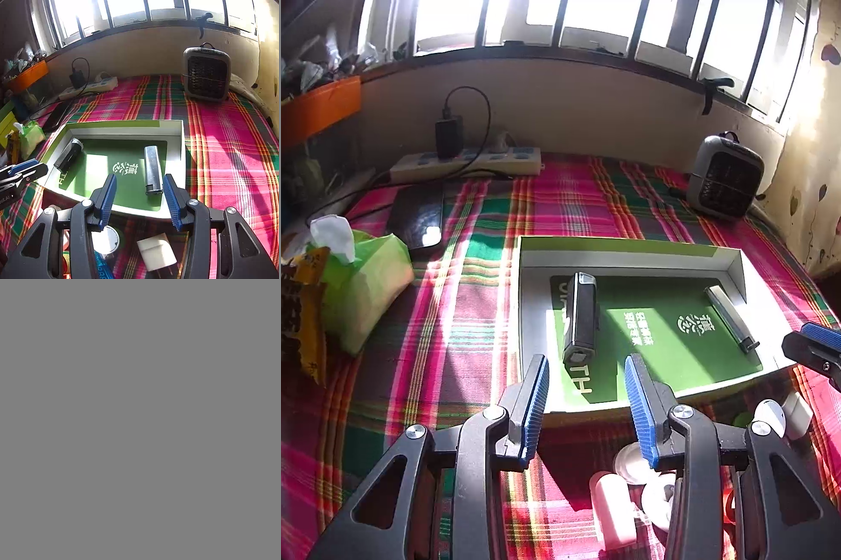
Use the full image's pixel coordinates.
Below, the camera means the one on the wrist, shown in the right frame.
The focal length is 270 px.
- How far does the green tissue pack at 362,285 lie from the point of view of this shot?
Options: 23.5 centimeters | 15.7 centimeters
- 15.7 centimeters
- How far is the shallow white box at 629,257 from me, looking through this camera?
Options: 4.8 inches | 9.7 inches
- 9.7 inches
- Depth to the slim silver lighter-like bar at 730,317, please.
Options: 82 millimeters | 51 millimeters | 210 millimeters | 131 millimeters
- 210 millimeters
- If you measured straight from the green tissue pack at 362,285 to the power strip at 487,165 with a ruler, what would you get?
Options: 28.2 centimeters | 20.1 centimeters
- 28.2 centimeters
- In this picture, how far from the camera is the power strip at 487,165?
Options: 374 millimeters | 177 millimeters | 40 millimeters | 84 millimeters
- 374 millimeters
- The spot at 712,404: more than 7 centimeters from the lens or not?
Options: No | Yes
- Yes
